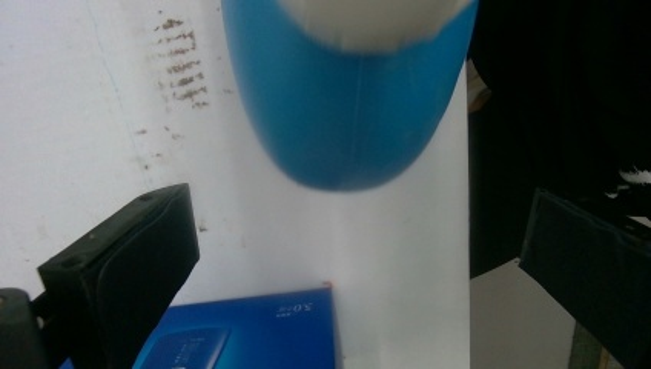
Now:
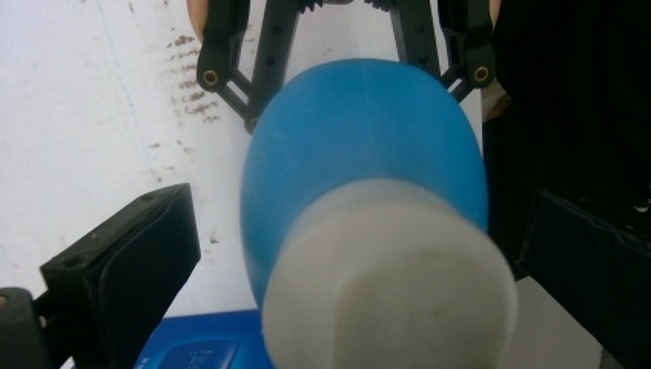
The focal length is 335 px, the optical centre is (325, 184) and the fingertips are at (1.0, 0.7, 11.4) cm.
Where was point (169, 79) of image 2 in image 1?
[157, 63]
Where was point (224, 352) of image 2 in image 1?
[215, 340]
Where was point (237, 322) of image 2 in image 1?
[228, 310]
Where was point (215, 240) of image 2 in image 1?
[204, 228]
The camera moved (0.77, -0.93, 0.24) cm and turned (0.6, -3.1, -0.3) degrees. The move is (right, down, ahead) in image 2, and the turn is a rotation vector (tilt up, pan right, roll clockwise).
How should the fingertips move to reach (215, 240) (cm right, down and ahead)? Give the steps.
Same point in image 1: (204, 228)
Lens distortion: small
Corrected for the turn = (204, 228) rotated by (-0.6, 3.1, 0.3) degrees = (224, 230)
Disparity in y = 230 - 240 = -10 px
Pixels from centre = 230 - 184 = 46 px
Depth = (focal length × move down - pixels from centre × move ahead) / disparity = (335 × (-0.93) - 46 × 0.24) / (-10) = (-311.55 - 11.04) / (-10) = -322.59 / (-10) = 32.3 cm
Right of the camera = (x - centre x) × depth / focal length = (215 - 325) × 32.3 / 335 = -10.6 cm
Down from the camera = (y - centre y) × depth / focal length = (240 - 184) × 32.3 / 335 = 5.4 cm
Offset = (right, down, depth) - fingertips = (-10.6, 5.4, 32.3) - (1.0, 0.7, 11.4) = (-11.6, 4.7, 20.9) cm
If I closed now, would that point be between the fingertips? no
